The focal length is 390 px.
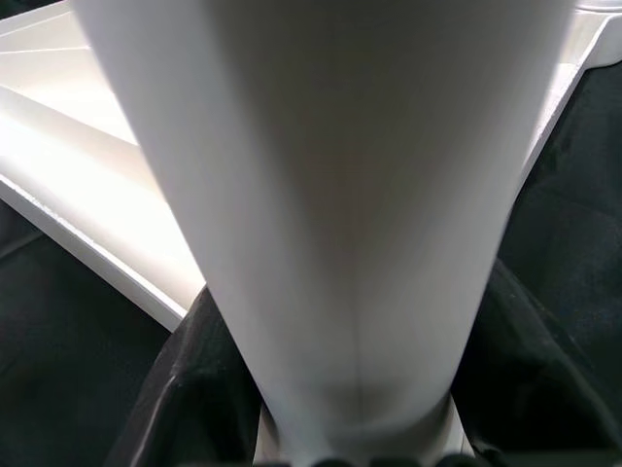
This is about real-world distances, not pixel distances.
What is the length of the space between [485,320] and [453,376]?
0.011 metres

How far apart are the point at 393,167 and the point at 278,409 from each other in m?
0.044

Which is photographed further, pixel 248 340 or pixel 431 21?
pixel 248 340

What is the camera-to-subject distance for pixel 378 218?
1.89 inches

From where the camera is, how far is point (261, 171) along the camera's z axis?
46 mm

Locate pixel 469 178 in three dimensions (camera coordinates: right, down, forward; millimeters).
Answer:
(19, -6, 48)

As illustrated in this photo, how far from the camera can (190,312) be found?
69 millimetres

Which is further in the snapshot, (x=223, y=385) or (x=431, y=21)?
(x=223, y=385)

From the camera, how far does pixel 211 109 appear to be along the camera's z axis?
4.5 centimetres

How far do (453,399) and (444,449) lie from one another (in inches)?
0.47

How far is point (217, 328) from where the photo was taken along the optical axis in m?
0.063

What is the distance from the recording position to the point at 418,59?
0.128ft

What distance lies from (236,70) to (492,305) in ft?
0.165

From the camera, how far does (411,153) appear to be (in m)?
0.044

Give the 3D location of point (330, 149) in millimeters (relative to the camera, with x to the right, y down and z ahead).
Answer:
(2, -9, 44)

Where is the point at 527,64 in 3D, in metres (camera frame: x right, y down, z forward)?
(0.024, -0.018, 0.043)

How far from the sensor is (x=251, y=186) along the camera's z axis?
4.8 cm

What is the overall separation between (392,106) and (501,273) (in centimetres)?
4.2

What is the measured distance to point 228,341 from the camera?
0.061 m
